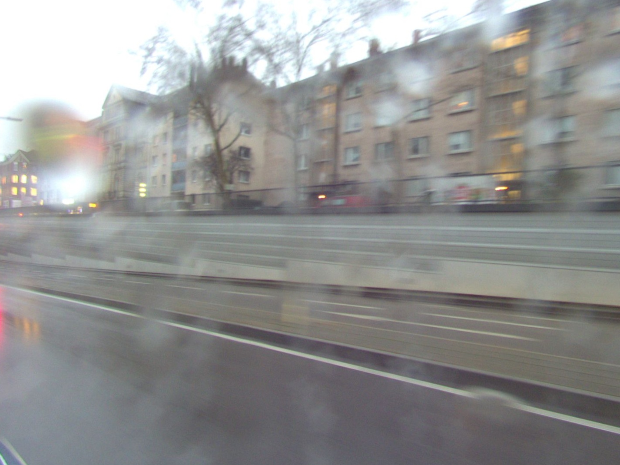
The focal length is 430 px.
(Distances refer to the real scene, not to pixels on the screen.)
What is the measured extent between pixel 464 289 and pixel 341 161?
24.5 meters

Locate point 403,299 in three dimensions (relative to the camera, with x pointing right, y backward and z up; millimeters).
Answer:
(3357, -15307, -2339)

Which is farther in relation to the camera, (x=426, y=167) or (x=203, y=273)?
(x=426, y=167)

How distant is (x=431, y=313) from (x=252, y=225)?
10.8 metres

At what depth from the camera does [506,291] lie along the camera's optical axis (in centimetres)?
1283

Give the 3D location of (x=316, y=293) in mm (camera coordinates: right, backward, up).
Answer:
(294, -18764, -2565)

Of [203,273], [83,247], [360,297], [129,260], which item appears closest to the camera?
[360,297]

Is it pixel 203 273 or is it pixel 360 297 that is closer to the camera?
pixel 360 297

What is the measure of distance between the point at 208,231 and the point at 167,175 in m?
38.9

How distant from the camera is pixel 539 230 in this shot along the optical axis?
40.2 ft

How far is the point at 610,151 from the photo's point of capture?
22433mm

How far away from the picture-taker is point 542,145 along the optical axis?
82.4ft

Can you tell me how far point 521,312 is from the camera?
489 inches

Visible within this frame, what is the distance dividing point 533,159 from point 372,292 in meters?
16.1

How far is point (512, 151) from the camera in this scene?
26.2 meters

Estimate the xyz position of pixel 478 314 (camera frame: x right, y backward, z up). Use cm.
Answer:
(535, -1337, -253)

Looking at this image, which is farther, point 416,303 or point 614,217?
point 416,303

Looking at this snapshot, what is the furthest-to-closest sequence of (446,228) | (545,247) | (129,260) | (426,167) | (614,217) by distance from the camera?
1. (129,260)
2. (426,167)
3. (446,228)
4. (545,247)
5. (614,217)

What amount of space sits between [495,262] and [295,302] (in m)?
9.34

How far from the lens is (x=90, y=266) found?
3850 cm

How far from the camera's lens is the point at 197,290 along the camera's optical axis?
2531cm

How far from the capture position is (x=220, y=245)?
24.3m

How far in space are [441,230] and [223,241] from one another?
13.3m
